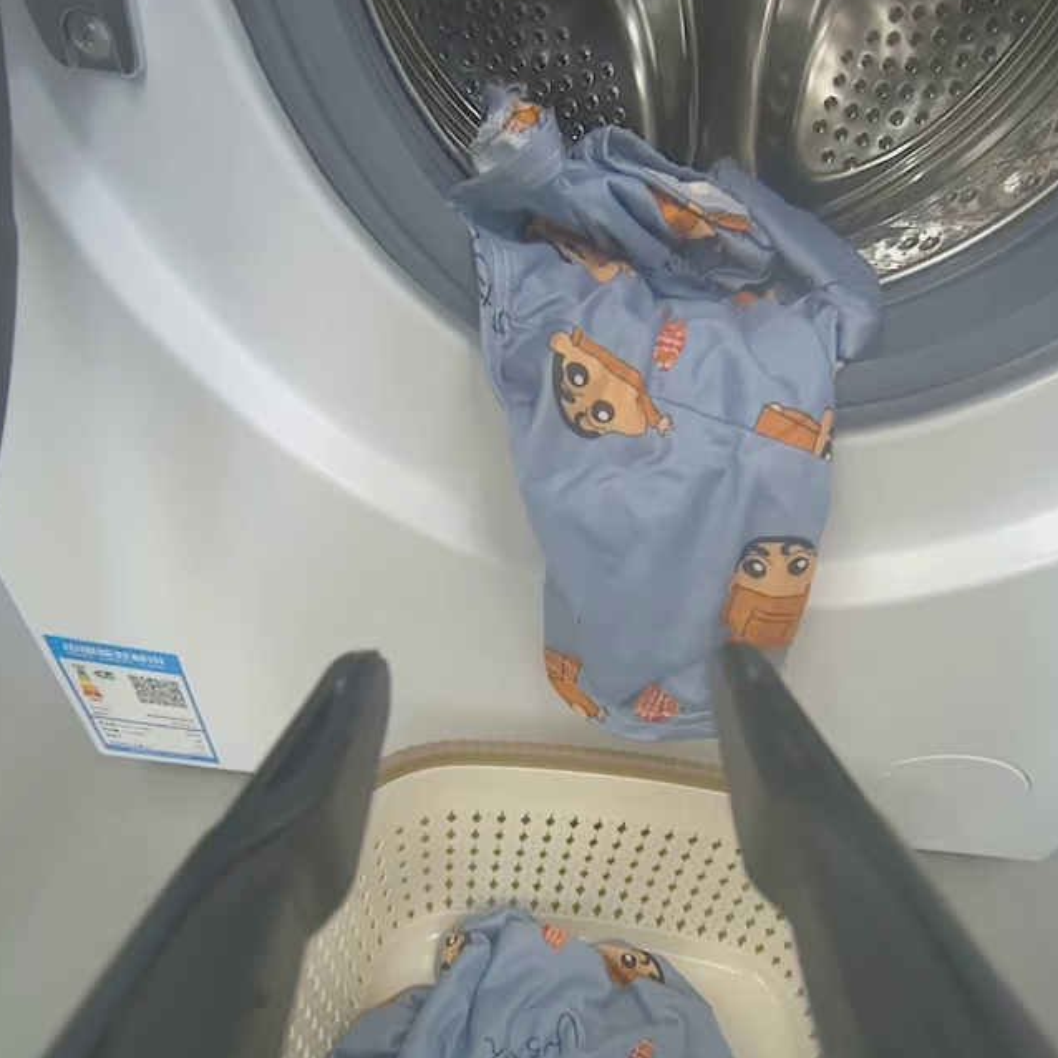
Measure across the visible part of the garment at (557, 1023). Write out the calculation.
Real span ≈ 17.4 cm
Edge pixels: (355, 1023), (715, 1023)
Span in pixels = 715 - 355 = 360 px
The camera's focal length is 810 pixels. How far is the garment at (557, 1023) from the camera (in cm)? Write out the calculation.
Distance = focal length · real span / span in pixels = 810 · 17.4 / 360 = 39.1 cm
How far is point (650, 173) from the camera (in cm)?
28.0
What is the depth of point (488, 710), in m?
0.402
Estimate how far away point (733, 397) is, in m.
0.272
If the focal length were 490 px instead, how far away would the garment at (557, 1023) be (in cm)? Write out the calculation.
Distance = focal length · real span / span in pixels = 490 · 17.4 / 360 = 23.7 cm
